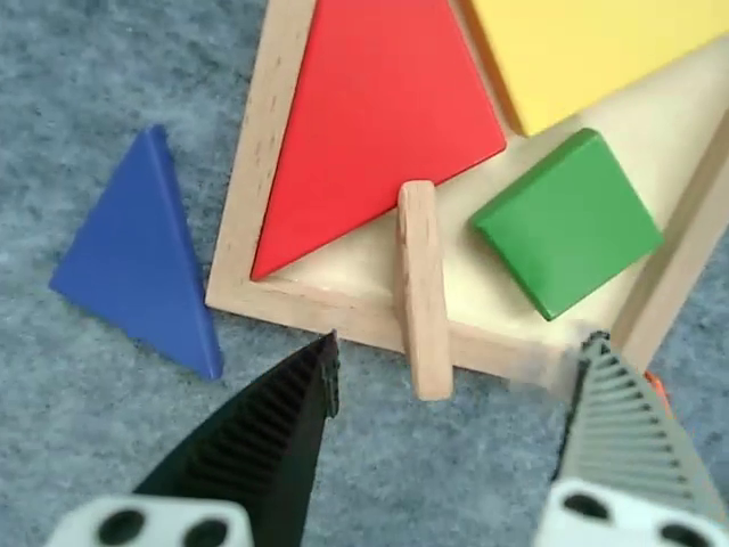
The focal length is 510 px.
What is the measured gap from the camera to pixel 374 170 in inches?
4.68

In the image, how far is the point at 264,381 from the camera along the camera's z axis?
0.11 meters

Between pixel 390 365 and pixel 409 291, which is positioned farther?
pixel 390 365

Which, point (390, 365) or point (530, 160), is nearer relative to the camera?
point (530, 160)

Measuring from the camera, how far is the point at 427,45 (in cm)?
11.1

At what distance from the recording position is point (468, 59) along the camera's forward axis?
11.2 cm

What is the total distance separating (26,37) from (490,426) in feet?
0.52

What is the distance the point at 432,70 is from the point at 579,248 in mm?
57

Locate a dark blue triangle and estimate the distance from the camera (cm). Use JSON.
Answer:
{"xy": [138, 256], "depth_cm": 12.2}

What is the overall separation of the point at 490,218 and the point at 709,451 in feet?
0.38

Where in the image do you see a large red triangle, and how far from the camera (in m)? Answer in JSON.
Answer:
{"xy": [376, 127], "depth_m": 0.116}

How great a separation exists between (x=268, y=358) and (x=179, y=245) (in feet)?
0.14

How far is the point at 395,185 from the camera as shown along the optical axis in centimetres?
12.0

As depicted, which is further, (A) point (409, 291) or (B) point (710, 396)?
(B) point (710, 396)

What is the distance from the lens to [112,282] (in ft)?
0.41

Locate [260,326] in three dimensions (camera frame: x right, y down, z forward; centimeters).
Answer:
(-2.8, 1.4, 14.1)

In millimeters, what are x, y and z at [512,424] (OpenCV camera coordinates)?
(46, 46, 158)

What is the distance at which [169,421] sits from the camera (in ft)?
0.49

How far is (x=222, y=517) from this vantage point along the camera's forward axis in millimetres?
72
